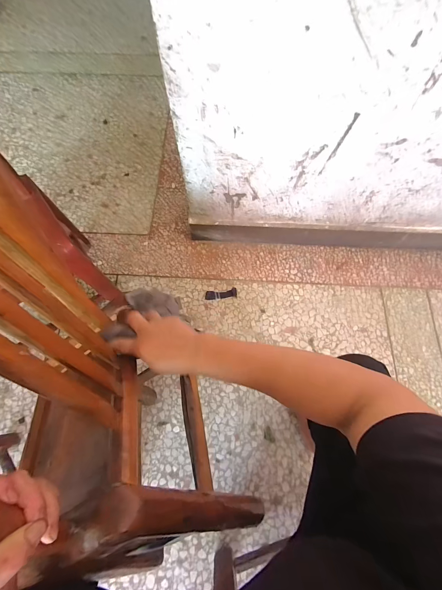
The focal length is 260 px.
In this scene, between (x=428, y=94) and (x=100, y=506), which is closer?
(x=100, y=506)

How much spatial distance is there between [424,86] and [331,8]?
220mm

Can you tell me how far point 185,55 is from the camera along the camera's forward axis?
438mm

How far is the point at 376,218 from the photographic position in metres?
0.802

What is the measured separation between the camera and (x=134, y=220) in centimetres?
98.4

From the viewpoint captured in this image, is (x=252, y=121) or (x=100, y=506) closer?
(x=100, y=506)

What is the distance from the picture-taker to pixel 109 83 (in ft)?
4.027

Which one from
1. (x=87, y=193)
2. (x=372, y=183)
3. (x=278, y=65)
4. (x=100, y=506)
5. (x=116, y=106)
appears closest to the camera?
(x=100, y=506)

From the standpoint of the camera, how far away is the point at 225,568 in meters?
0.584

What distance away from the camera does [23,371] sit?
223 millimetres

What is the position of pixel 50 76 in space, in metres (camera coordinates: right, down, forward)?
(-0.813, -1.042, 1.264)

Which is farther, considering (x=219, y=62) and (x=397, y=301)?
(x=397, y=301)

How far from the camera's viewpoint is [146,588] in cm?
62.7

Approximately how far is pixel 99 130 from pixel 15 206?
1039mm

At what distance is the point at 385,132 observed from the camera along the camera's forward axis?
54.5 centimetres

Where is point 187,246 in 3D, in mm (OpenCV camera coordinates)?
(-121, -172, 944)

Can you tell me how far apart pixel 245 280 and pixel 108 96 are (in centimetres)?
108.4

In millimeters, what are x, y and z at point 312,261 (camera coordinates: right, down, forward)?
(322, -118, 929)

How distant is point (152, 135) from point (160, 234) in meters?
0.484

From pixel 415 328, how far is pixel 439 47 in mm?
714

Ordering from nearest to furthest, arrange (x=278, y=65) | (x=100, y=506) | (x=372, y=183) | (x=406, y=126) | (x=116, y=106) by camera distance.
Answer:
(x=100, y=506), (x=278, y=65), (x=406, y=126), (x=372, y=183), (x=116, y=106)

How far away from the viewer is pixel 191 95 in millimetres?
497

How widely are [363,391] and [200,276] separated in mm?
681
